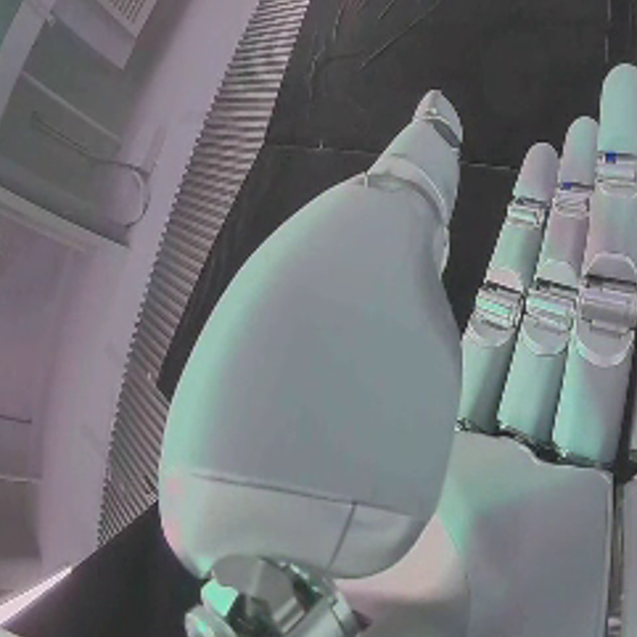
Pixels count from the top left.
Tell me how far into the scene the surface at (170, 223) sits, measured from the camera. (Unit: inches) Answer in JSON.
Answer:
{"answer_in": 62.0}
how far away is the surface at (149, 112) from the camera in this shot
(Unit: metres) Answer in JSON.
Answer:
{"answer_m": 1.746}
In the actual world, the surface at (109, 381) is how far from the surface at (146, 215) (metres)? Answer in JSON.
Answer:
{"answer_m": 0.625}
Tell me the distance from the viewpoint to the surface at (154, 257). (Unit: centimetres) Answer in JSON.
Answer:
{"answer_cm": 159.3}
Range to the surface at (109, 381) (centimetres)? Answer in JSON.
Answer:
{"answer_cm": 154.3}
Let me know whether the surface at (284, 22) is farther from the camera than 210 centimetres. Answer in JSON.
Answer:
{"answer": false}
